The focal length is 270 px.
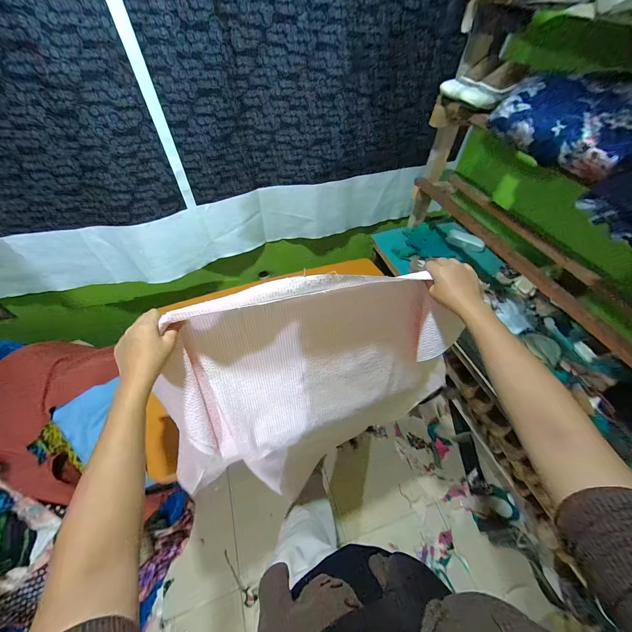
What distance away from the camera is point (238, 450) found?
1.783 feet

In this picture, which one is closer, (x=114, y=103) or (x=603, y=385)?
(x=114, y=103)

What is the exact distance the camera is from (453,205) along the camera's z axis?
3.612ft

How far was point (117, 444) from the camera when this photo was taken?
307 millimetres

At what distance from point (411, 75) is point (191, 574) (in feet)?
5.91

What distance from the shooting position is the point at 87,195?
719mm

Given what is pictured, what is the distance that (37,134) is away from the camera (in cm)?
60.3

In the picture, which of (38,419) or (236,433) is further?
(38,419)

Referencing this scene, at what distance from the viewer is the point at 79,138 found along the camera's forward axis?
613mm

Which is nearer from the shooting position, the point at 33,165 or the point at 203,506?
the point at 33,165

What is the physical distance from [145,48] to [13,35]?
213 mm

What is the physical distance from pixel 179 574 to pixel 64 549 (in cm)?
101.9

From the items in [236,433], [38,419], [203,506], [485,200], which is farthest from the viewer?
[203,506]

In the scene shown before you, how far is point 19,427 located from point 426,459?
140.0 centimetres

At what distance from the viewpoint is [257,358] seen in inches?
20.41

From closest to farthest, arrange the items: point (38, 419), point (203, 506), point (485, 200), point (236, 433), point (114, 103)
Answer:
point (236, 433) → point (114, 103) → point (38, 419) → point (485, 200) → point (203, 506)

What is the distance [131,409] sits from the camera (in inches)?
13.05

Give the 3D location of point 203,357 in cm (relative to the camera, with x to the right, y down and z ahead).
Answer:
(-19.9, 7.4, 47.0)

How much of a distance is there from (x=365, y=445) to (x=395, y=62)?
1392mm

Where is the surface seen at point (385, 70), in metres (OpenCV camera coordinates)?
(0.204, -0.718, 0.779)

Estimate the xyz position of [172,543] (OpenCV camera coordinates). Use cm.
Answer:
(-51.8, 82.3, 96.2)

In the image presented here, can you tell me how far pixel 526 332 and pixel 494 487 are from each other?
27.51 inches

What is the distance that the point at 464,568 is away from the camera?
3.120 ft
